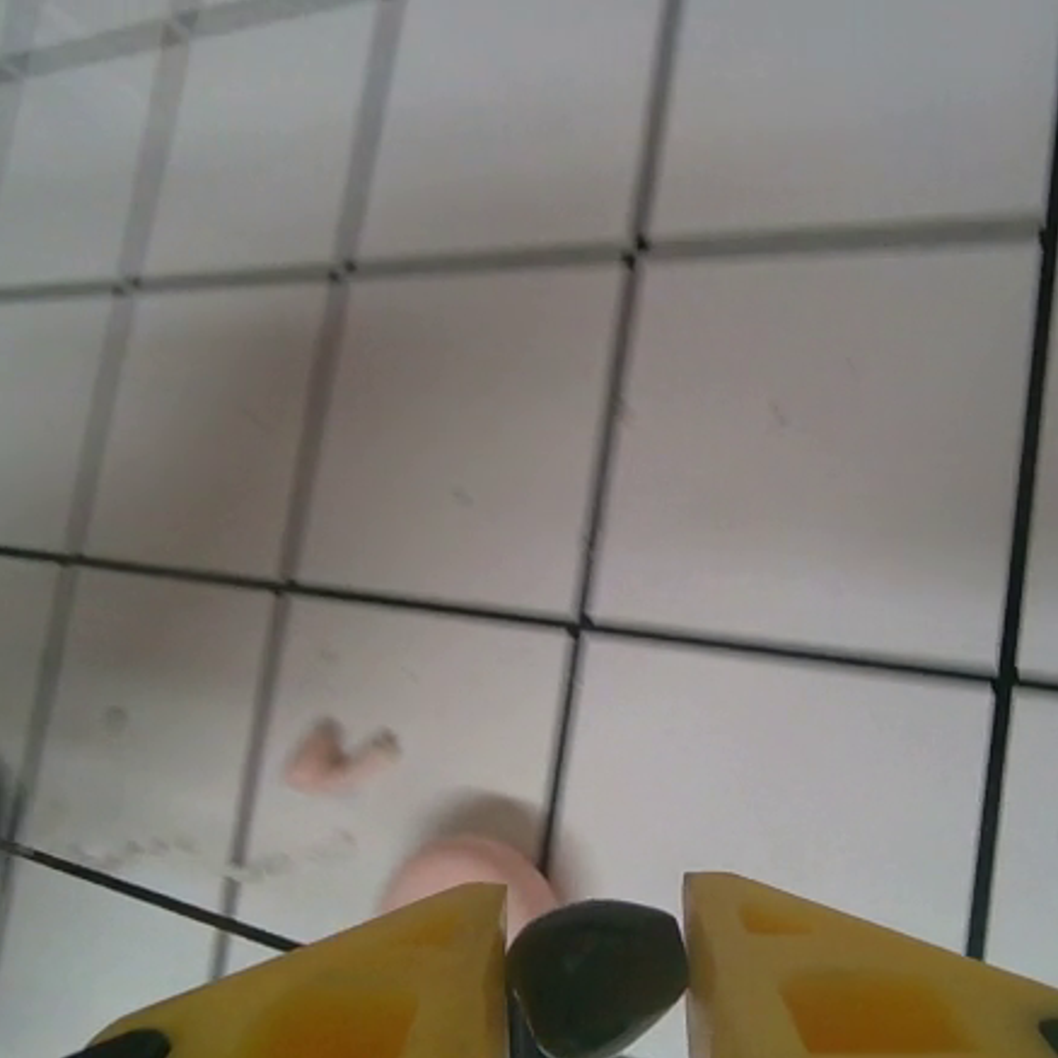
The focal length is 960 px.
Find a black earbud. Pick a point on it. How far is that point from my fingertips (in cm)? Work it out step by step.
Where the fingertips would meet: pixel (595, 932), depth ≈ 9.3 cm
Black earbud: pixel (595, 977), depth ≈ 9.5 cm
Forward = object depth − fingertip depth = 9.5 − 9.3 = 0.2 cm
Right of the fingertips ≈ 0.0 cm
Down from the fingertips ≈ 0.5 cm
Total distance = √(forward² + right² + down²) = √(0.2² + 0.0² + 0.5²) = 0.5 cm
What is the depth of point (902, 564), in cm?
21.1
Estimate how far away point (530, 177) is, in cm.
27.1
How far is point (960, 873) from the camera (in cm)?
19.7
